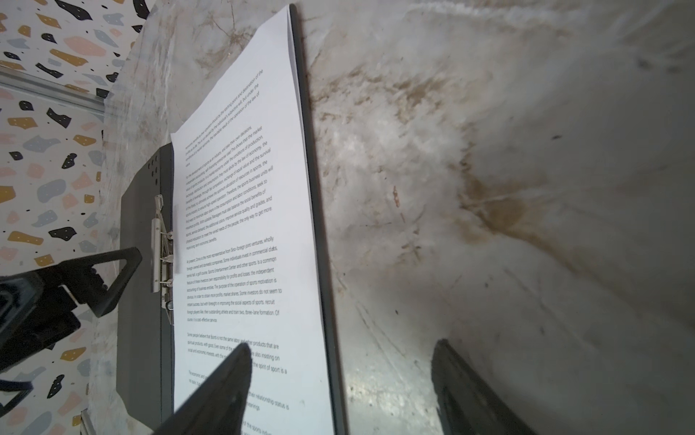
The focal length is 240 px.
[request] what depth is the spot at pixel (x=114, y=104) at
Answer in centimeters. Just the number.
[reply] 55.5
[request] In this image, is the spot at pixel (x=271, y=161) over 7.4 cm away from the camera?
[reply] yes
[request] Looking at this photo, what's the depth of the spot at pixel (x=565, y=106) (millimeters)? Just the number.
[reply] 79
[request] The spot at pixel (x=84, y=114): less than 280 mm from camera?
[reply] no
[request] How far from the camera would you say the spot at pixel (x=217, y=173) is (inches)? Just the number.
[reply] 8.7
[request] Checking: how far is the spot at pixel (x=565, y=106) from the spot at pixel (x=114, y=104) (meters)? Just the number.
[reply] 0.786
